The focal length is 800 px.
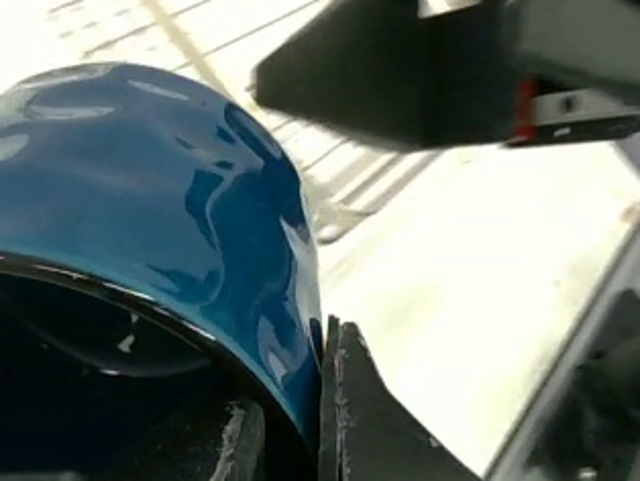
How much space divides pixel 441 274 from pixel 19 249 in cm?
45.6

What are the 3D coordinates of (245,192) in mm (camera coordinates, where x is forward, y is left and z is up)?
(133, 12, 8)

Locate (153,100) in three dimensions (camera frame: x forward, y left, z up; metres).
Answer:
(0.141, 0.029, 0.025)

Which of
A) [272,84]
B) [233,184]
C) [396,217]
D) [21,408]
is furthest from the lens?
[396,217]

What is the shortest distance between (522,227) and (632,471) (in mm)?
192

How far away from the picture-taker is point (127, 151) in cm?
12.1

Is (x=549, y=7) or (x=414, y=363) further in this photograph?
(x=414, y=363)

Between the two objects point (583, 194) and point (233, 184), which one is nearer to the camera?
point (233, 184)

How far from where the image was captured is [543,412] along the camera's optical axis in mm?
524

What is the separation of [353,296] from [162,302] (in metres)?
0.390

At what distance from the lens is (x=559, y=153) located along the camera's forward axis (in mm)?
678

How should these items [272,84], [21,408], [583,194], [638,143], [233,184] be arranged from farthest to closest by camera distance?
[638,143]
[583,194]
[272,84]
[21,408]
[233,184]

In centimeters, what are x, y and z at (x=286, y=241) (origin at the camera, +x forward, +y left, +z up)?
(13.6, 0.6, 0.0)

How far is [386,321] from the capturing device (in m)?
0.491

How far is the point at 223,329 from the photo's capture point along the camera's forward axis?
104 millimetres

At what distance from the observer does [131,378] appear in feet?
0.553

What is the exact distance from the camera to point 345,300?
481mm

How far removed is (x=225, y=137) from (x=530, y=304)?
0.466 m

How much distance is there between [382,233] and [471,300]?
8.0cm

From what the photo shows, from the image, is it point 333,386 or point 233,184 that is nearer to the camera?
point 333,386

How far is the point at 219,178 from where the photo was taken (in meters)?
0.130

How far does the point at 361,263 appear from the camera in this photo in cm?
50.1

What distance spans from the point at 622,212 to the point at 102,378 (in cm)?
61.5
